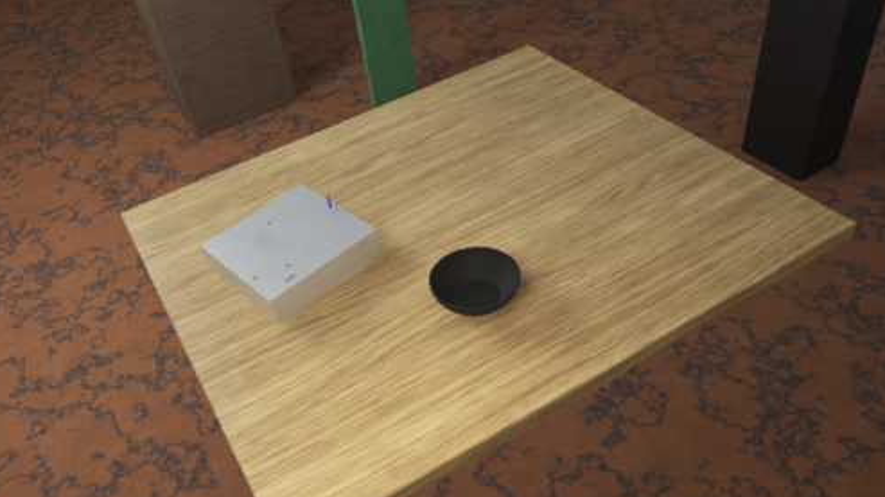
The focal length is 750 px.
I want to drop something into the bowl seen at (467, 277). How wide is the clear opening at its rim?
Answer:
5 inches.
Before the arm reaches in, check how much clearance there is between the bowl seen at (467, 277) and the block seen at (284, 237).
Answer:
5 inches.
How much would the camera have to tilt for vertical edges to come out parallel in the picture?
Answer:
40°.
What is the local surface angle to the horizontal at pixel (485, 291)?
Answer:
1°.
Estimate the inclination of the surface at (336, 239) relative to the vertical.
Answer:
90°.
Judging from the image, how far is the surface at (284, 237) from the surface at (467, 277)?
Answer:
11 inches.
